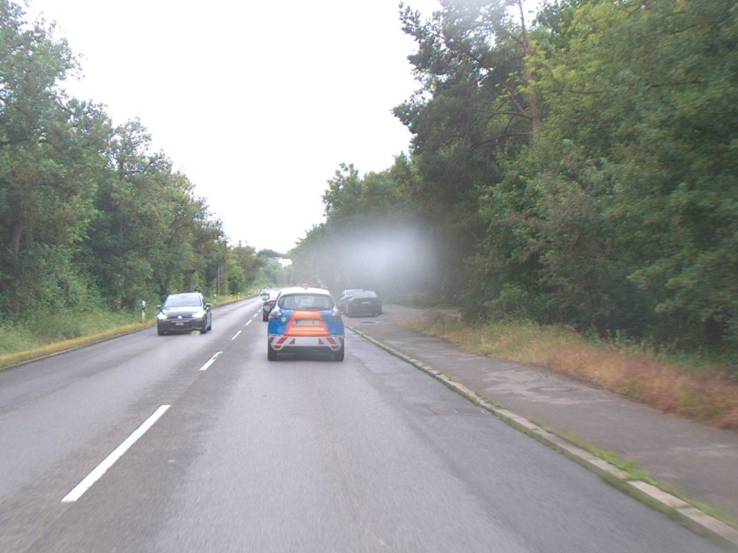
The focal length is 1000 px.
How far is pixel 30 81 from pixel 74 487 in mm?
16950

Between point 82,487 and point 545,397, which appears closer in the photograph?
point 82,487

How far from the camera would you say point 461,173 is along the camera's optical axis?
3249 cm

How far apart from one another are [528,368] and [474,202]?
12712 millimetres

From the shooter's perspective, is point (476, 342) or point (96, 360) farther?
point (476, 342)

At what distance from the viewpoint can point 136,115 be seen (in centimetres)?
5417

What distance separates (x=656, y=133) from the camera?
14.1 metres

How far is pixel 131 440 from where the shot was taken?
10.0 m

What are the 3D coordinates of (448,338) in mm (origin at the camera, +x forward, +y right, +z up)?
(29808, 2359, -1763)

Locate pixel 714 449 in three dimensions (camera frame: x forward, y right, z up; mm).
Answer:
(9533, 3226, -1544)

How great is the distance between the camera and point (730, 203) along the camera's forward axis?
13.3 meters

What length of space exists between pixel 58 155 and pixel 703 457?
28803 mm

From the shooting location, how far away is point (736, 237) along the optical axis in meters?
13.8

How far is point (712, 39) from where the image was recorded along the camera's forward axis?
51.5 feet

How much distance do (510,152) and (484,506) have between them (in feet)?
85.9

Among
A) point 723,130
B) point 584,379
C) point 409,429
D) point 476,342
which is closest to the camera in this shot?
point 409,429

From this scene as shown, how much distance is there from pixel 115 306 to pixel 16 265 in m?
20.1

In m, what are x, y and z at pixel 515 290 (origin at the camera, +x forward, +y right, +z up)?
(25.75, 3.74, -0.34)

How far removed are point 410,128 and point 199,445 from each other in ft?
69.7

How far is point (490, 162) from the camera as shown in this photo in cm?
3098

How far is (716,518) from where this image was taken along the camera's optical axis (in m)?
6.74

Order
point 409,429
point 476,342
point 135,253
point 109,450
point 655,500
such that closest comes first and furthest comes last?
point 655,500, point 109,450, point 409,429, point 476,342, point 135,253
